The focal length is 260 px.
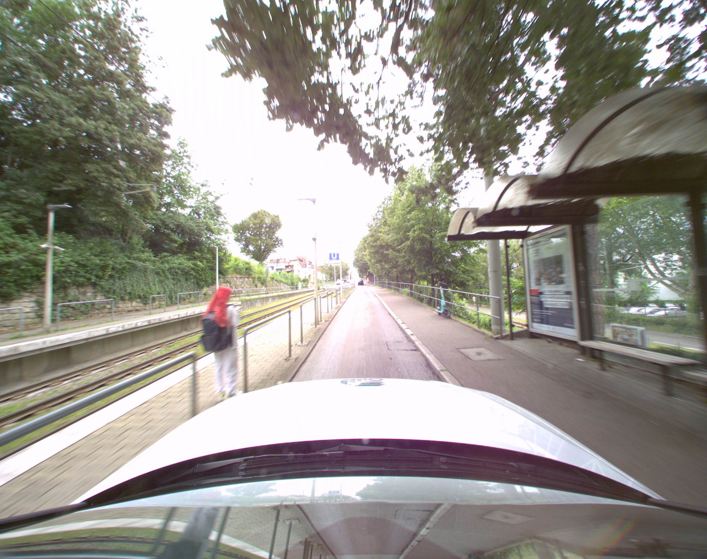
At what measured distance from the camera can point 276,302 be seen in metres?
28.7

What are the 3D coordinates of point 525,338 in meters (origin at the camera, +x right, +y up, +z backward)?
(3.68, -1.32, -5.82)

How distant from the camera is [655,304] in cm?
1534

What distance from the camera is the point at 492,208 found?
14.0 feet

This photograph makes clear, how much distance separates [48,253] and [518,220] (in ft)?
54.7

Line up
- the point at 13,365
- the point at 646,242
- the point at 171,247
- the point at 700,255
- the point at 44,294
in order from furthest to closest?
the point at 646,242 > the point at 171,247 > the point at 44,294 > the point at 13,365 > the point at 700,255

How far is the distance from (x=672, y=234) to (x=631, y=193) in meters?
33.1

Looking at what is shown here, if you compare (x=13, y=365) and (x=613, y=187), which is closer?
(x=613, y=187)

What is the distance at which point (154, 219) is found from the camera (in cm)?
1814

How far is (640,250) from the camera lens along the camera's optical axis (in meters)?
28.0

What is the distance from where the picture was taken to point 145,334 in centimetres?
1177

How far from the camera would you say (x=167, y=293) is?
17.1 meters

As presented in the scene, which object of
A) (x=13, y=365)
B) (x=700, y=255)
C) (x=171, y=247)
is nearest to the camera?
(x=700, y=255)

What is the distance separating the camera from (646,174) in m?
2.87

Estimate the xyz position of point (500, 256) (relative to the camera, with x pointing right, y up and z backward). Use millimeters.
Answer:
(4237, 635, -7896)

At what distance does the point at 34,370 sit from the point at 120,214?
7702 millimetres

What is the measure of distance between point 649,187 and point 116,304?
1903 cm

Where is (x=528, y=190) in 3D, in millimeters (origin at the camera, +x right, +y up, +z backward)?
(1938, 980, -3013)

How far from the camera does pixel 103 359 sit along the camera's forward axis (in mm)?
9596

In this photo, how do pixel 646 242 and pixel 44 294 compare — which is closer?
pixel 44 294

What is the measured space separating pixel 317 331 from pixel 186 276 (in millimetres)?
16071

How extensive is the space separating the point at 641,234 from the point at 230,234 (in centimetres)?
3966
